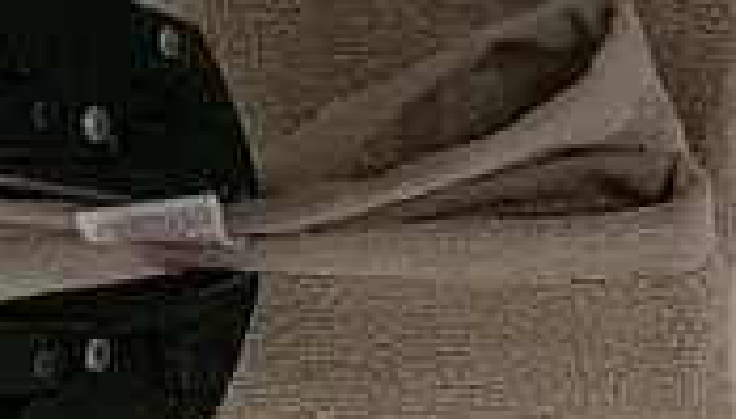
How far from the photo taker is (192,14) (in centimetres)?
22.4

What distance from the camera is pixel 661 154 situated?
199mm

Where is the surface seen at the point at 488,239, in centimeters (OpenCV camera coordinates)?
(2.7, 0.7, 20.2)

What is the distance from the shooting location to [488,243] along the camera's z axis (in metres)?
0.202

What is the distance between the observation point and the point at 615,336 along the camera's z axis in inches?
8.42

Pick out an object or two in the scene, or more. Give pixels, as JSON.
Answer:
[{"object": "small white label", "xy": [150, 222]}]

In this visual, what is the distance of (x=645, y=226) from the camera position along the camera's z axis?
0.644ft

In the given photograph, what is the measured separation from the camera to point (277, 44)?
227mm

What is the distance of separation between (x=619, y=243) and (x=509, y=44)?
2.02 inches

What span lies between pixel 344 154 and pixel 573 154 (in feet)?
0.171

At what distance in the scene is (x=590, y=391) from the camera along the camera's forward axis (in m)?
0.219

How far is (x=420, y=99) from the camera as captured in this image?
215mm

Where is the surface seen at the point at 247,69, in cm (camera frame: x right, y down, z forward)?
(-2.7, -3.3, 22.9)
